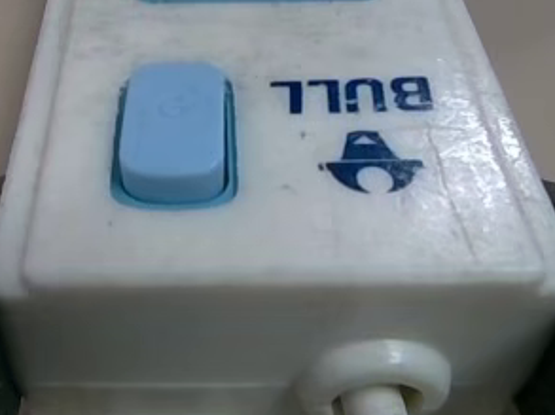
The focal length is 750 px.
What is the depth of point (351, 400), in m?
0.075
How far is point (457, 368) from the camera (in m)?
0.077
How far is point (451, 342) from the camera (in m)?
0.074
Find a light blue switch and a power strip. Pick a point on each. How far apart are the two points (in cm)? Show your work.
Light blue switch: at (173, 112), depth ≈ 7.9 cm
Power strip: at (275, 207), depth ≈ 7.4 cm
Gap across the image ≈ 1.4 cm
Depth gap = 7.9 - 7.4 = 0.5 cm
Distance = √(gap across the image² + depth gap²) = √(1.4² + 0.5²) = 1.5 cm
